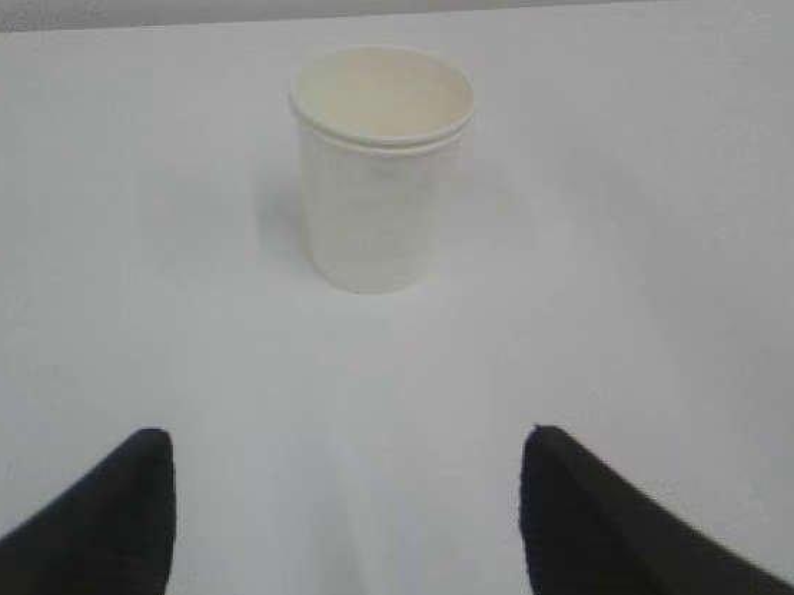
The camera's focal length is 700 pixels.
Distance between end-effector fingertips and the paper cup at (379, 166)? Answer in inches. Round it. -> roughly 6 in
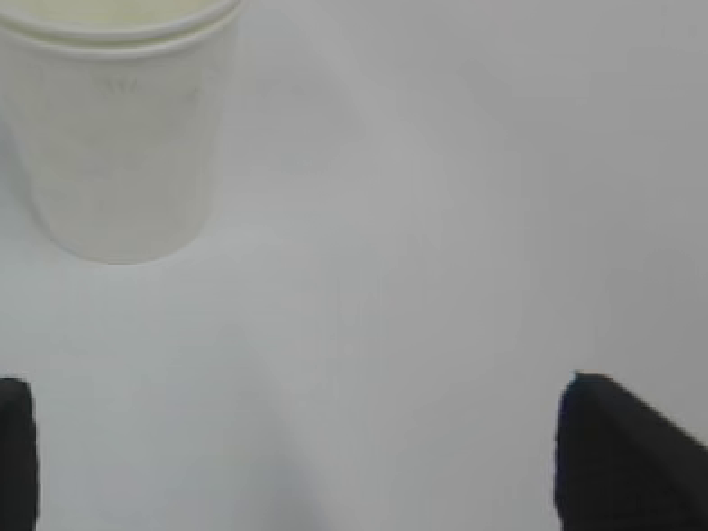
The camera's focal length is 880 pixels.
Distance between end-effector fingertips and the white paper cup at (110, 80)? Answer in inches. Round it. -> roughly 4 in
